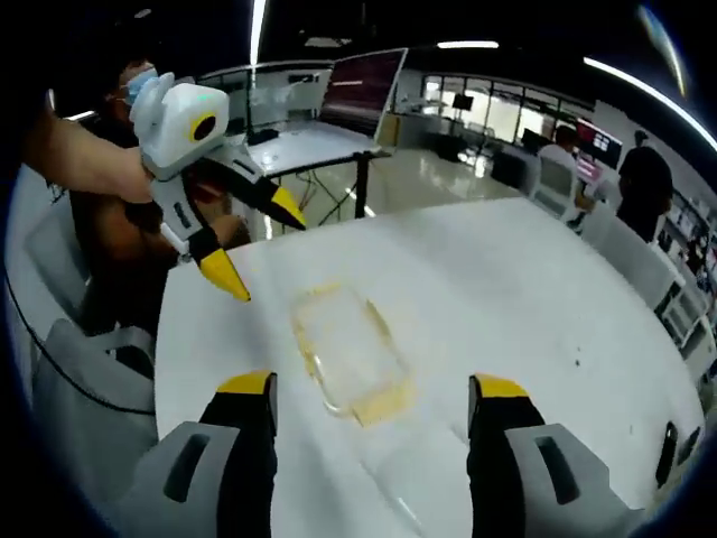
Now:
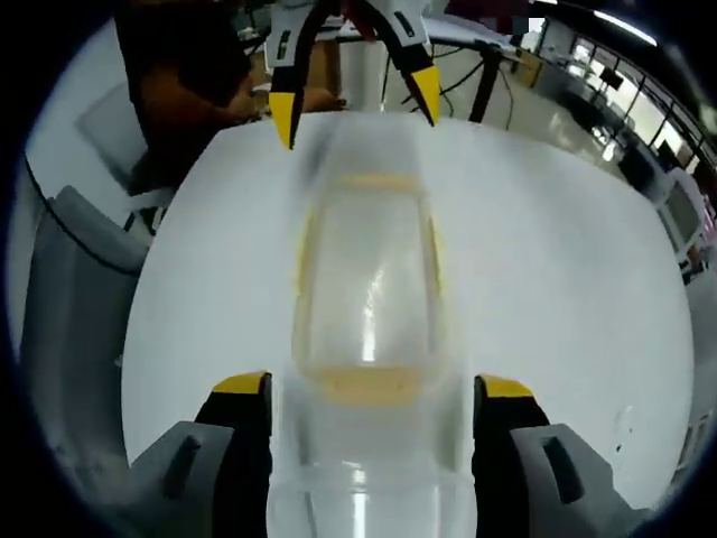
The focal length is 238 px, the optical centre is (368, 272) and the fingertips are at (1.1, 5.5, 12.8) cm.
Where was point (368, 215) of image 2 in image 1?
[329, 315]
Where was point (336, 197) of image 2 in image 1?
[302, 310]
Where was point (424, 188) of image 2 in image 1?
[353, 283]
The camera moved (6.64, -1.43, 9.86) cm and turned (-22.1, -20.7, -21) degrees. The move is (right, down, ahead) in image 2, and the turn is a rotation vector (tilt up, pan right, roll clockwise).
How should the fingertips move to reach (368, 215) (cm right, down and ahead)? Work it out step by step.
Same point in image 1: (329, 315)
Lens distortion: small
Corrected for the turn = (329, 315) rotated by (22.1, 20.7, 21) degrees = (419, 222)
Shift in x = 419 - 368 = 51 px
Pixels from centre = 419 - 368 = 51 px
Depth = (focal length * move right - pixels from centre * move ahead) / shift = (238 * 6.64 - 51 * 9.86) / 51 = (1580.32 - 502.86) / 51 = 1077.46 / 51 = 21.1 cm
Right of the camera = (x - centre x) * depth / focal length = (368 - 368) * 21.1 / 238 = 0.0 cm
Down from the camera = (y - centre y) * depth / focal length = (215 - 272) * 21.1 / 238 = -5.1 cm
Offset = (right, down, depth) - fingertips = (0.0, -5.1, 21.1) - (1.1, 5.5, 12.8) = (-1.1, -10.6, 8.3) cm
Between the fingers? no
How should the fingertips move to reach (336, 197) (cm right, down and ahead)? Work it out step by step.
Same point in image 1: (302, 310)
Lens distortion: small
Corrected for the turn = (302, 310) rotated by (22.1, 20.7, 21) degrees = (396, 208)
Shift in x = 396 - 336 = 60 px
Pixels from centre = 396 - 368 = 28 px
Depth = (focal length * move right - pixels from centre * move ahead) / shift = (238 * 6.64 - 28 * 9.86) / 60 = (1580.32 - 276.08) / 60 = 1304.24 / 60 = 21.7 cm
Right of the camera ~ -3.0 cm
Down from the camera ~ -7.1 cm
Offset = (right, down, depth) - fingertips = (-3.0, -7.1, 21.7) - (1.1, 5.5, 12.8) = (-4.1, -12.6, 8.9) cm
Between the fingers? no
